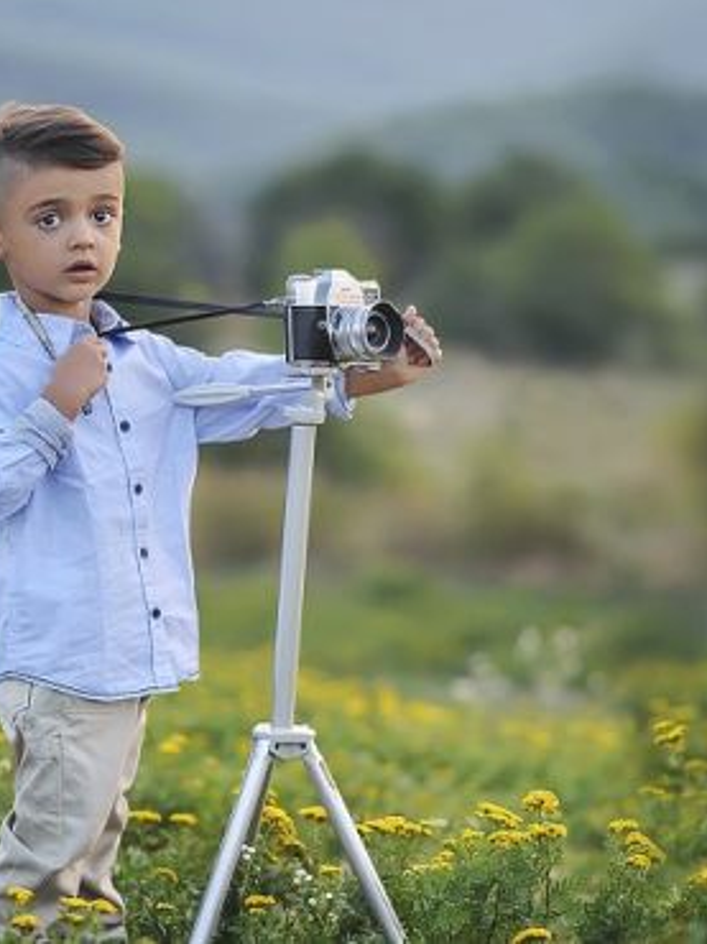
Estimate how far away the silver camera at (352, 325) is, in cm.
377.3
